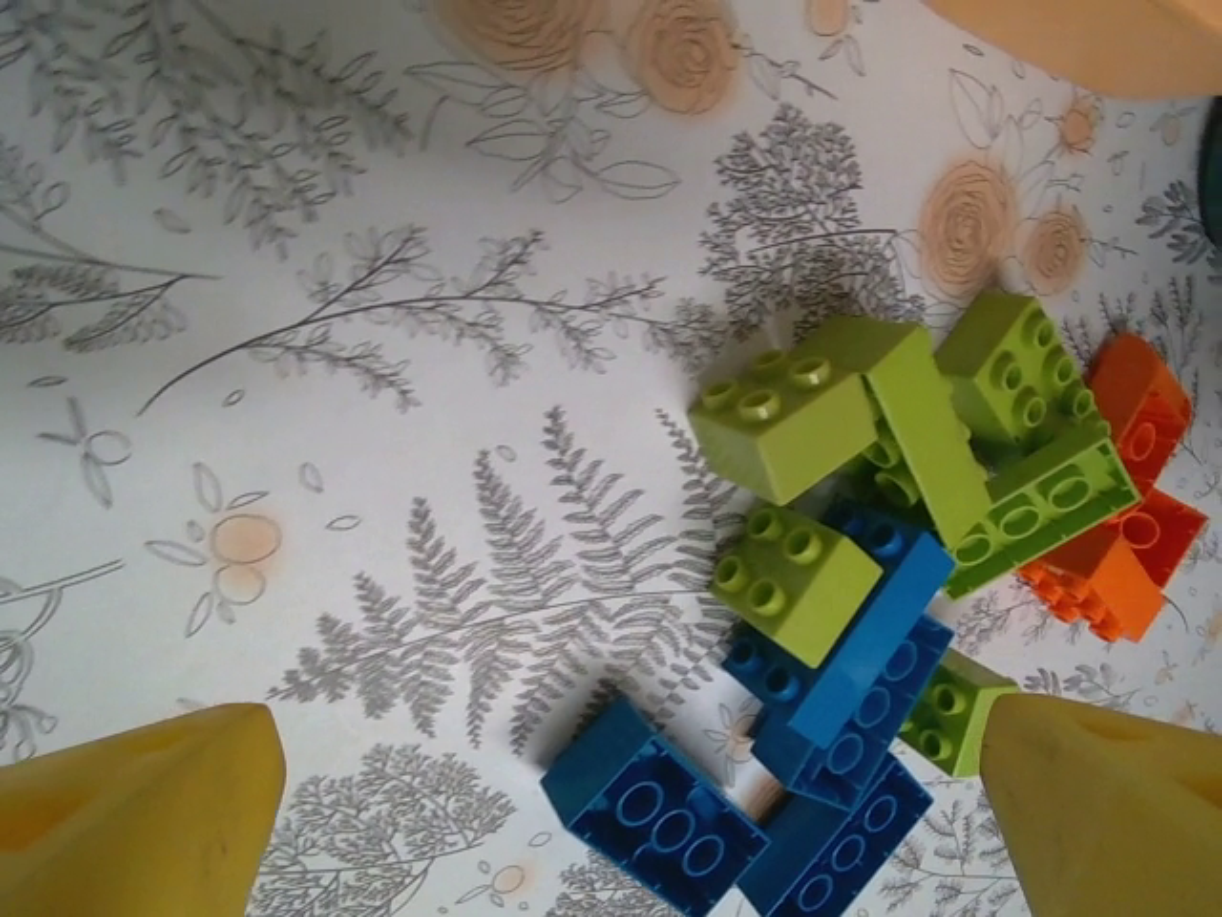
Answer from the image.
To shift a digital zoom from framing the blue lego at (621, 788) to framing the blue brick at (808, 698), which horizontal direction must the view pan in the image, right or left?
Right.

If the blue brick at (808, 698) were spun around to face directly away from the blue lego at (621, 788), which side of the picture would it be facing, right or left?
Right.

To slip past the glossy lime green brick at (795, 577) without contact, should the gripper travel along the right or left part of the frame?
Left.

